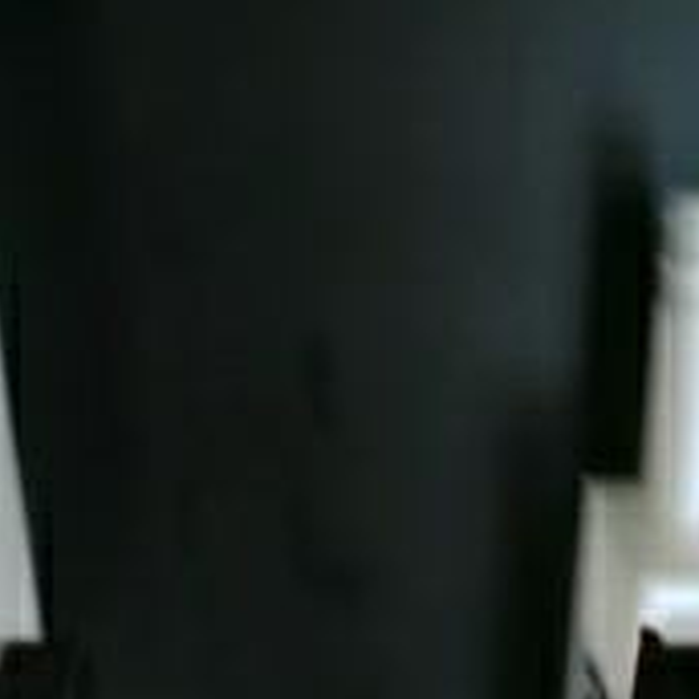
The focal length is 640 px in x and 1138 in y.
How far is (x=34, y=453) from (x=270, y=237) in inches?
2.71

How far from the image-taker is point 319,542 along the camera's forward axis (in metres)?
0.173

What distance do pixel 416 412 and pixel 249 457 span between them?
44 mm

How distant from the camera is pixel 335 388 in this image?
0.543ft

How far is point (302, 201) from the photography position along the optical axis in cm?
15.6

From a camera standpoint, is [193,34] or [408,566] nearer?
[193,34]

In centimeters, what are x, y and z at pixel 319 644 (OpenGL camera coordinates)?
(-0.8, -4.6, -17.8)

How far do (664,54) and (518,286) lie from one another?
0.045 meters

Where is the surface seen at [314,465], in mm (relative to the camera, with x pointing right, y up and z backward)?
(-9, -17, -169)

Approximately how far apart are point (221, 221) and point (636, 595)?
4.24 inches

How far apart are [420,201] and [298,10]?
0.039 meters

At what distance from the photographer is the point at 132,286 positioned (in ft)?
0.514

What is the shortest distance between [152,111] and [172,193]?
1.2 cm

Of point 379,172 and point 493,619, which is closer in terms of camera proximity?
point 379,172

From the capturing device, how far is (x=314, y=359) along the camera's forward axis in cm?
16.4

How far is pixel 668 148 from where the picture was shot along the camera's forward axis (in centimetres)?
16.1

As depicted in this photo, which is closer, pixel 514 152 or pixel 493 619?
pixel 514 152

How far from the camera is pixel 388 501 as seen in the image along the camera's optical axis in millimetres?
172

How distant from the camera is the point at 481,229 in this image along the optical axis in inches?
6.34

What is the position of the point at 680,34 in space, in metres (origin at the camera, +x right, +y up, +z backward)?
(0.078, 0.042, -0.156)

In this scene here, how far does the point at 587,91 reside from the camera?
0.157 m
